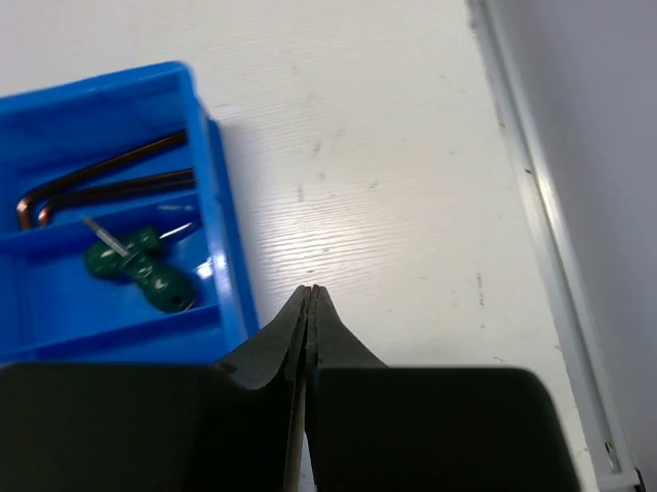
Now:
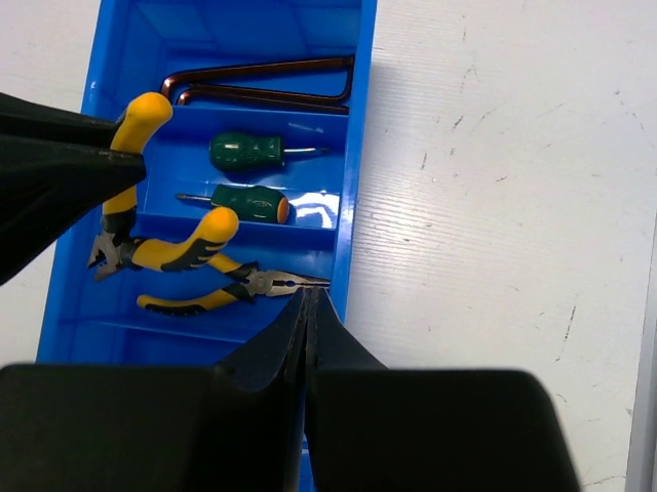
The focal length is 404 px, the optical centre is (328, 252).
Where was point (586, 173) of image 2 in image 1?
[443, 154]
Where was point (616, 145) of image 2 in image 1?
[458, 121]
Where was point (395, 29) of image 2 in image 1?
[230, 83]
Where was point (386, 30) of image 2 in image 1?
[222, 86]
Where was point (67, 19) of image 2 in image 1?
out of view
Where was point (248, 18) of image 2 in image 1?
[81, 122]
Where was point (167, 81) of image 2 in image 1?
[23, 202]
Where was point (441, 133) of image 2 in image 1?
[306, 163]
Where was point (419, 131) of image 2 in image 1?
[285, 168]
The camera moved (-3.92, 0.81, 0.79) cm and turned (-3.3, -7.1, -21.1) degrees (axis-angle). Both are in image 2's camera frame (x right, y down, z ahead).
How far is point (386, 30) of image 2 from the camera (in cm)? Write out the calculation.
Match in image 1: (222, 86)
Lens distortion: small
Corrected for the turn = (222, 86) rotated by (3.3, 7.1, 21.1) degrees = (342, 43)
Parallax in x = 342 − 386 = -44 px
Pixels from centre = 342 − 328 = 14 px
Depth = (focal length × move right − pixels from centre × move ahead) ÷ parallax = (404 × (-3.92) − 14 × 0.79) ÷ (-44) = (-1583.68 − 11.06) ÷ (-44) = -1594.74 ÷ (-44) = 36.2 cm
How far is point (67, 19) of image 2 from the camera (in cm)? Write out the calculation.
Match in image 1: out of view, so can't triangulate
Depth by eye ≈ 38.5 cm
